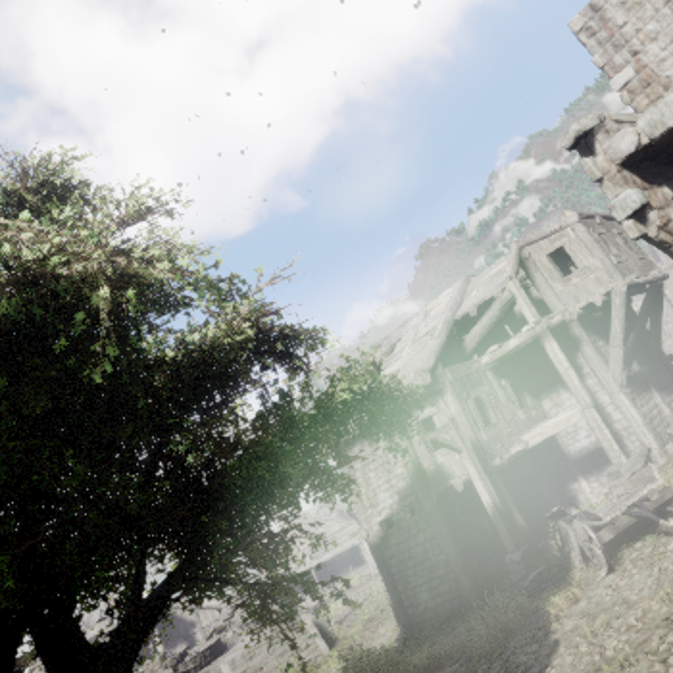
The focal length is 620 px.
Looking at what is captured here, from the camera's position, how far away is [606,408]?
19.9 meters

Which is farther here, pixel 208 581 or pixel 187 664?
pixel 187 664

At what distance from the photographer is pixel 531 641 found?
39.3ft

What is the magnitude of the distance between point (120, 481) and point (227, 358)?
2014 mm

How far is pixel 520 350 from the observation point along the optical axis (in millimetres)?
21338

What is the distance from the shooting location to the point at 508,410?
65.3 ft

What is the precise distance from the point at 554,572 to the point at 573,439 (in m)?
7.23

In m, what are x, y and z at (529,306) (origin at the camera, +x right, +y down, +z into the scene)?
(6.12, -1.01, 18.98)

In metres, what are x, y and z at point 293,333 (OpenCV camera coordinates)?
(-0.67, -0.12, 10.31)

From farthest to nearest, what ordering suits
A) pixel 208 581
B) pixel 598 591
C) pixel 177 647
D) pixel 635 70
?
pixel 177 647, pixel 635 70, pixel 598 591, pixel 208 581

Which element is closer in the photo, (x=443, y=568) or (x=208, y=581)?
(x=208, y=581)

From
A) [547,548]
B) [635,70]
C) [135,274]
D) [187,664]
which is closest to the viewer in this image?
[135,274]

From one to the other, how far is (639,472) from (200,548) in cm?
946

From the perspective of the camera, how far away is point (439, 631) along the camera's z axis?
18112 millimetres

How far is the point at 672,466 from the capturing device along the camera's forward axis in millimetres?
17547

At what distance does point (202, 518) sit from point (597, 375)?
1551cm

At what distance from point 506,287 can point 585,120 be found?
9.72 meters

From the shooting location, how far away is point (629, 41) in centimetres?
1416

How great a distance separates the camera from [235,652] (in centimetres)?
3108

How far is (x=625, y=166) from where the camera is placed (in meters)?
9.81

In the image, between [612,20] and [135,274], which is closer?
[135,274]

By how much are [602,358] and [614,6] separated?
430 inches

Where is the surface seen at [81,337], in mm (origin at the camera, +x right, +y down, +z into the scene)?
(-2916, -61, 7543)
